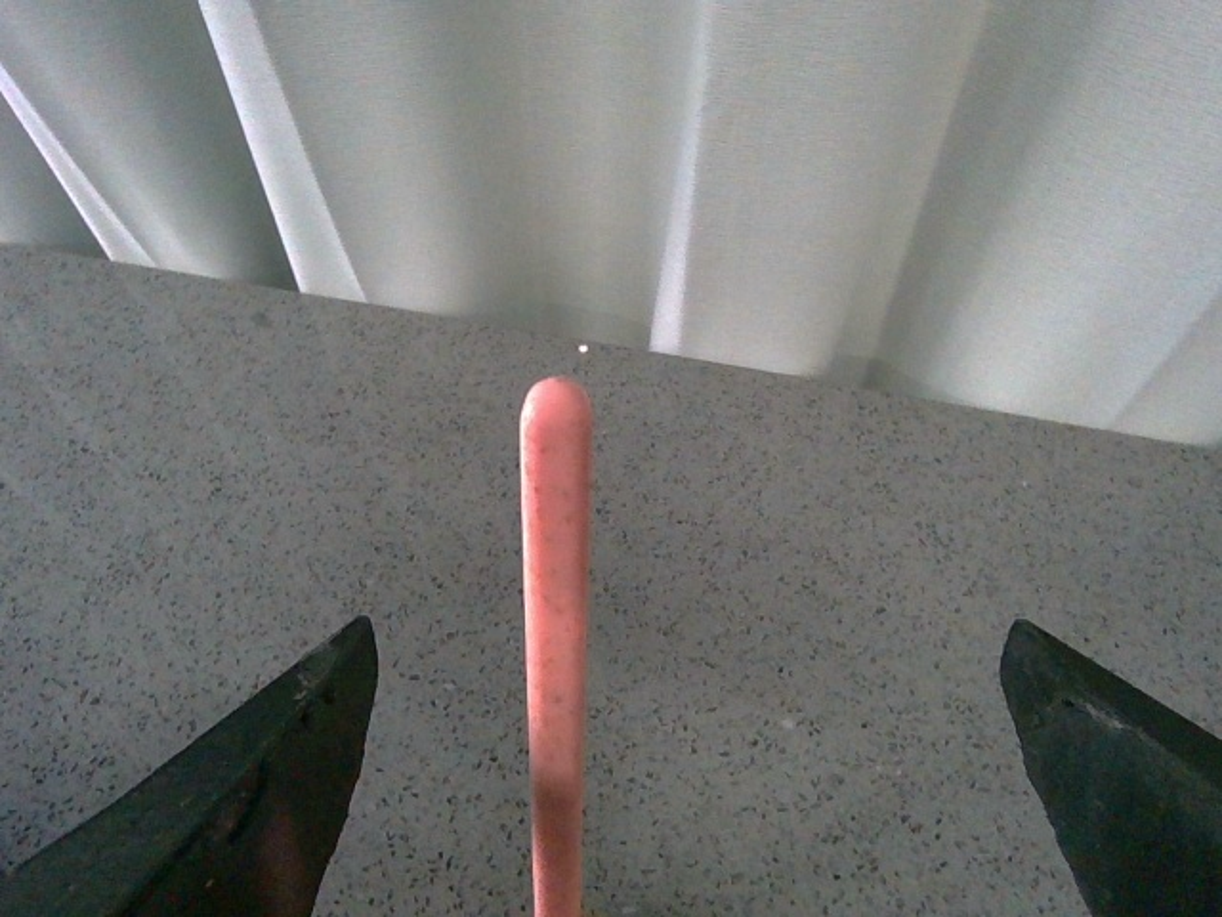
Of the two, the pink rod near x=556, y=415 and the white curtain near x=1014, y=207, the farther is the white curtain.
